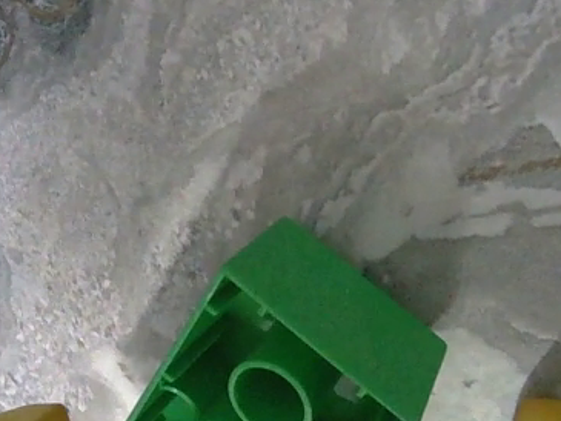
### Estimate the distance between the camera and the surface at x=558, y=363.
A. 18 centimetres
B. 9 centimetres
B

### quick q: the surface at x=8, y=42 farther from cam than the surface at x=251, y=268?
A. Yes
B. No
A

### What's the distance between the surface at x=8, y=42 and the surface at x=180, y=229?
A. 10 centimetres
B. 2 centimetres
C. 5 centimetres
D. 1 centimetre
C

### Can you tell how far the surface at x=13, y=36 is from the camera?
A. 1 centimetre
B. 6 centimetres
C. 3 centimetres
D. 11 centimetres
D

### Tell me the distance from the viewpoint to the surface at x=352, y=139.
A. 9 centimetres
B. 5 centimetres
A

